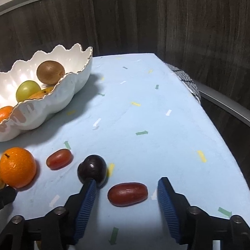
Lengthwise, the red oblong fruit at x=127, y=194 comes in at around 33 mm.
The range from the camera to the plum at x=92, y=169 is 123 mm.
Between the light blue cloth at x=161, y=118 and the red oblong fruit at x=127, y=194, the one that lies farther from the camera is the light blue cloth.
